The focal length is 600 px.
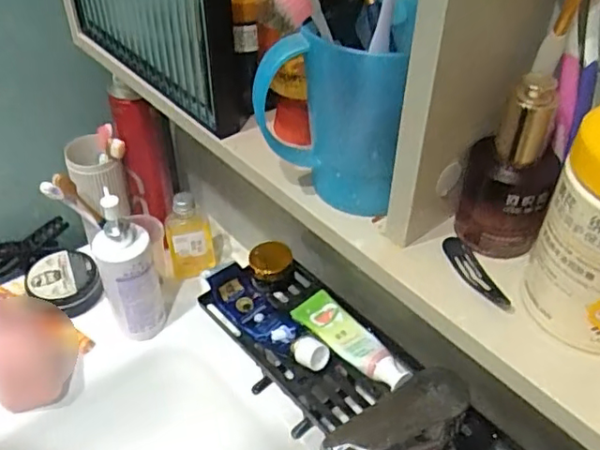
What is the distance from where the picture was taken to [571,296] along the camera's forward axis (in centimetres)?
28.1

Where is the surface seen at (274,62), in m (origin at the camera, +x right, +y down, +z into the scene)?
(-0.014, -0.088, 0.323)

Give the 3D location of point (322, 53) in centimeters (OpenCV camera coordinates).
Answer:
(1.2, -9.0, 31.4)

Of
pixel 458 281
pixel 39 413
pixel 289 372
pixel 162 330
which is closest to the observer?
pixel 458 281

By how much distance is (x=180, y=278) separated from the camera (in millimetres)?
751

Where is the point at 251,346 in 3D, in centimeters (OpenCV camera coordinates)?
(-4.7, 11.7, 57.8)

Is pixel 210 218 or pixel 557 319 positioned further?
pixel 210 218

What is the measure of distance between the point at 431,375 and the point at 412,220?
15.8 cm

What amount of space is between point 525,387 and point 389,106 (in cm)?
15.5

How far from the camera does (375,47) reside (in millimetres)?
294

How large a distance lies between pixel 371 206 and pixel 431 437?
0.193 metres

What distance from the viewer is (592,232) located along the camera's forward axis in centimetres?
25.8

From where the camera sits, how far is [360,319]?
1.920ft

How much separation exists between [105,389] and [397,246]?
1.435 ft

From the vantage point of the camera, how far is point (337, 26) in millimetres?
338

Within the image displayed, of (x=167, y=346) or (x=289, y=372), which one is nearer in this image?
(x=289, y=372)

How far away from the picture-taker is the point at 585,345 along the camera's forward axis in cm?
29.2

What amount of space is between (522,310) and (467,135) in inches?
3.85

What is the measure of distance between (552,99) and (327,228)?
14.7cm

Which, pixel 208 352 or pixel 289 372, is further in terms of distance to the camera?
pixel 208 352

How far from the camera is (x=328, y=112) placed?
0.345 metres

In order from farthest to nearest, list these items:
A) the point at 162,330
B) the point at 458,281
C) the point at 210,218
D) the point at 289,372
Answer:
1. the point at 210,218
2. the point at 162,330
3. the point at 289,372
4. the point at 458,281

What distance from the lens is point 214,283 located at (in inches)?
24.11
